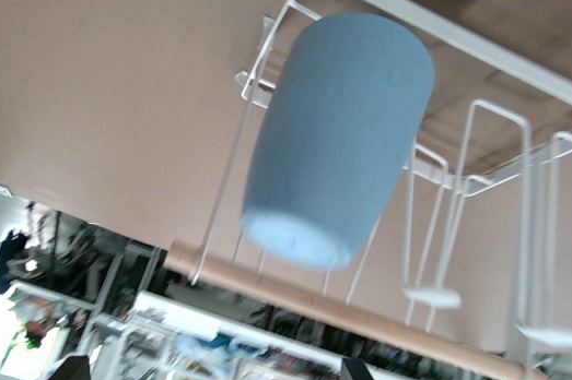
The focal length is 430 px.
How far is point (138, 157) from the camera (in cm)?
54.4
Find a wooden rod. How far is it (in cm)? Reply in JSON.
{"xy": [347, 311], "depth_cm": 24.1}
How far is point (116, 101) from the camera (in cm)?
43.3
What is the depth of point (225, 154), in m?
0.475
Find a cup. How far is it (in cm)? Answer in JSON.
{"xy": [336, 142], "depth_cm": 17.4}
